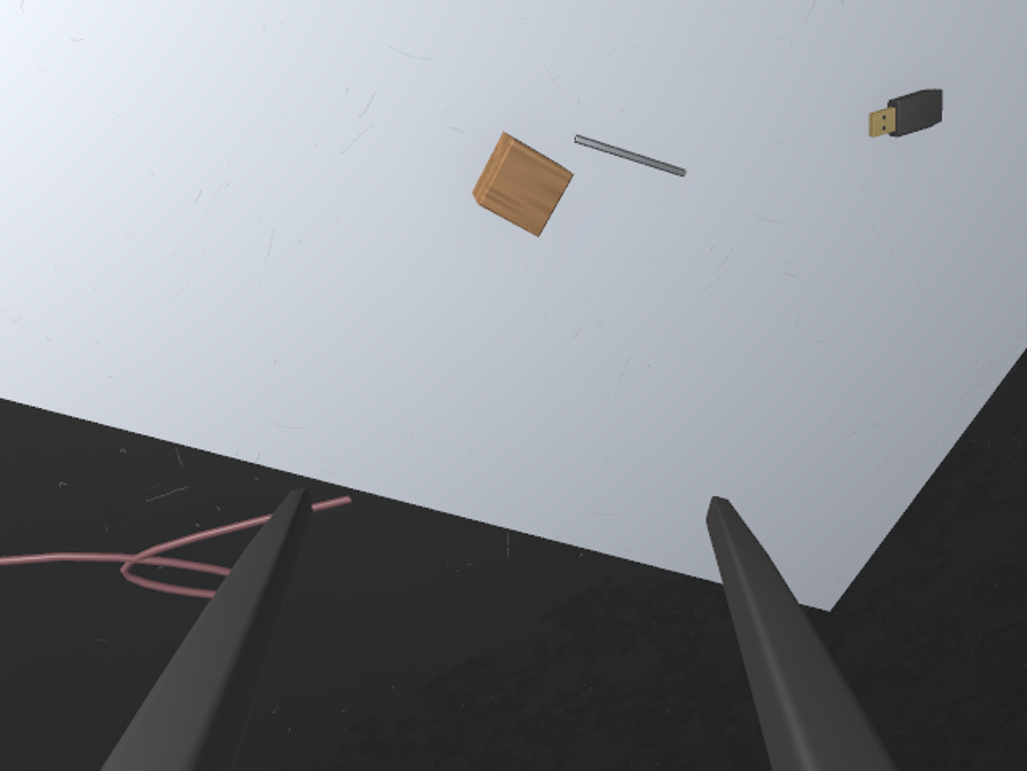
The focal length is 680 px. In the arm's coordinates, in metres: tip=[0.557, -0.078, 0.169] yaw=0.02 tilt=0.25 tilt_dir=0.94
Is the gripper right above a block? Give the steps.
Block: pixel (520, 185)
Spot straight below the gripper: (448, 252)
Error right in the picture ≈ 0.032 m
Error up in the picture ≈ 0.040 m
Picture right, in the arm's axes = (cos(yaw), sin(yaw)) = (cos(0.02), sin(0.02)) = (1.000, 0.020)
Picture up, in the arm's axes = (-sin(yaw), cos(yaw)) = (-0.020, 1.000)
Move = error right · picture right + error up · picture up = 0.032 · (1.000, 0.020) + 0.040 · (-0.020, 1.000) = (0.031, 0.041) m
Target = tip + move = (0.557, -0.078) + (0.031, 0.041) = (0.588, -0.037) m
Length of the move = √(0.031² + 0.041²) = 0.051 m
Lined up (within 0.02 m)? 0.051 ≥ 0.02, so no
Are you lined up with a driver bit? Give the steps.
Driver bit: pixel (629, 156)
Spot straight below the gripper: (448, 252)
Error right in the picture ≈ 0.093 m
Error up in the picture ≈ 0.049 m
Picture right, in the arm's axes = (cos(yaw), sin(yaw)) = (cos(0.02), sin(0.02)) = (1.000, 0.020)
Picture up, in the arm's axes = (-sin(yaw), cos(yaw)) = (-0.020, 1.000)
Move = error right · picture right + error up · picture up = 0.093 · (1.000, 0.020) + 0.049 · (-0.020, 1.000) = (0.092, 0.051) m
Target = tip + move = (0.557, -0.078) + (0.092, 0.051) = (0.649, -0.027) m
Length of the move = √(0.092² + 0.051²) = 0.105 m
Lined up (within 0.02 m)? 0.105 ≥ 0.02, so no
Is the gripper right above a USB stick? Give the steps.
USB stick: pixel (907, 114)
Spot straight below the gripper: (448, 252)
Error right in the picture ≈ 0.238 m
Error up in the picture ≈ 0.070 m
Picture right, in the arm's axes = (cos(yaw), sin(yaw)) = (cos(0.02), sin(0.02)) = (1.000, 0.020)
Picture up, in the arm's axes = (-sin(yaw), cos(yaw)) = (-0.020, 1.000)
Move = error right · picture right + error up · picture up = 0.238 · (1.000, 0.020) + 0.070 · (-0.020, 1.000) = (0.237, 0.075) m
Target = tip + move = (0.557, -0.078) + (0.237, 0.075) = (0.794, -0.003) m
Length of the move = √(0.237² + 0.075²) = 0.249 m
Lined up (within 0.02 m)? 0.249 ≥ 0.02, so no
